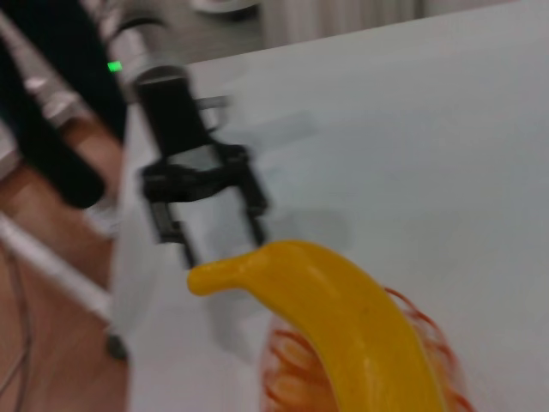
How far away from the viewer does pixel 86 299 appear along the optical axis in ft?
4.392

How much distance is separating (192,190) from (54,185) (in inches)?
48.89

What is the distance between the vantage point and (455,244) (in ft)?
1.471

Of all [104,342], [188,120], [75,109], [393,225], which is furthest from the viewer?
[75,109]

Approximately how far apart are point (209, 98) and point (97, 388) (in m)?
0.889

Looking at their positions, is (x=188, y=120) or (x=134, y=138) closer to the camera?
(x=188, y=120)

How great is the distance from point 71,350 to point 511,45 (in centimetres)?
120.8

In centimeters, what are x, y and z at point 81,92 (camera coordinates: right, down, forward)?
(-48.2, -27.8, 127.0)

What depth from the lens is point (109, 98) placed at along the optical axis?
1288mm

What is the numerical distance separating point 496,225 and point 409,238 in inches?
2.95

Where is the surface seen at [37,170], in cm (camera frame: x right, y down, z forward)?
(-66.2, -10.0, 143.0)

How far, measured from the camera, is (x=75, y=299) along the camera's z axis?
1.366 metres

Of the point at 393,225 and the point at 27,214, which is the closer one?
the point at 393,225

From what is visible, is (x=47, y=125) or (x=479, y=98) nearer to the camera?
(x=479, y=98)

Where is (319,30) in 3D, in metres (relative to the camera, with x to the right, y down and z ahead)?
(0.101, -0.453, 1.339)

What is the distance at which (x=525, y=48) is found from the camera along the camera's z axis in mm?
638

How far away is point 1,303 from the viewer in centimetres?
148.5

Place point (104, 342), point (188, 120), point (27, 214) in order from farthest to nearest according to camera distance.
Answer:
point (27, 214) > point (104, 342) > point (188, 120)

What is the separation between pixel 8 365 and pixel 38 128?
61.0 centimetres

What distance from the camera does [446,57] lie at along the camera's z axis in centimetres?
64.9

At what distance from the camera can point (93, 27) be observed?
3.892 feet

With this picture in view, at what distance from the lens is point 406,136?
55.6cm

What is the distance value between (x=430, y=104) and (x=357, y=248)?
223mm
